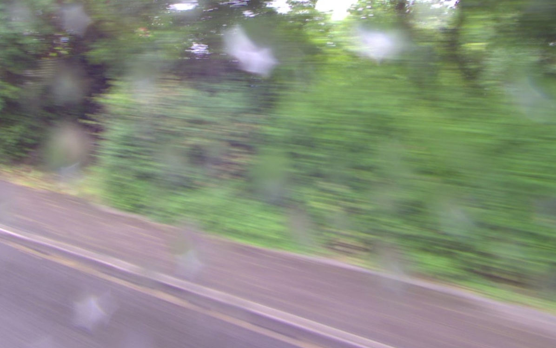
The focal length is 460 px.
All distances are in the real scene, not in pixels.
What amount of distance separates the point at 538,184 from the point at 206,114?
421 cm

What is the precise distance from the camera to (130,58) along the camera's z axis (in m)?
9.66

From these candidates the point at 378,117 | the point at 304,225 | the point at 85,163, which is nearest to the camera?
the point at 378,117

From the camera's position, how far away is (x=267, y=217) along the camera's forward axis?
658cm

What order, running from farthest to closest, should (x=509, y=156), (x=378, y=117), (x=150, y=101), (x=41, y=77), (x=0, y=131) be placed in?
1. (x=41, y=77)
2. (x=0, y=131)
3. (x=150, y=101)
4. (x=378, y=117)
5. (x=509, y=156)

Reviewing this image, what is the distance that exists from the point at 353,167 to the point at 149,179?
318cm

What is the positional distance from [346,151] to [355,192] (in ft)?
1.71

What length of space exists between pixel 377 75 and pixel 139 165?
3766 millimetres

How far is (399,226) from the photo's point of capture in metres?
5.82

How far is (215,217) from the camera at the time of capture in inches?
262

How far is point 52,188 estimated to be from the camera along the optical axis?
8.44m

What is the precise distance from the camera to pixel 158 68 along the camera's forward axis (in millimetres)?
8339

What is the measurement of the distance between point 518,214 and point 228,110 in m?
3.72

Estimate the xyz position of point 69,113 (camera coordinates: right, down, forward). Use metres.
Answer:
(-6.17, -1.72, 12.92)

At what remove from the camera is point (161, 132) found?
697cm

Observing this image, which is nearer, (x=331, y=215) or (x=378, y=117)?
(x=378, y=117)

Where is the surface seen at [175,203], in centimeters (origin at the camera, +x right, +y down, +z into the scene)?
(-157, 43, 688)

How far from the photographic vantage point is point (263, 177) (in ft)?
22.0

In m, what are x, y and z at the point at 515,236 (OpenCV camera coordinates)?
(2.53, 0.63, 5.36)

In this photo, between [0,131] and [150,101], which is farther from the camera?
[0,131]

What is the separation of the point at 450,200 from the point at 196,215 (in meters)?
3.40

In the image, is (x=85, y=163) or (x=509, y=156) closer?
(x=509, y=156)

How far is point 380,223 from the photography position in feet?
19.5
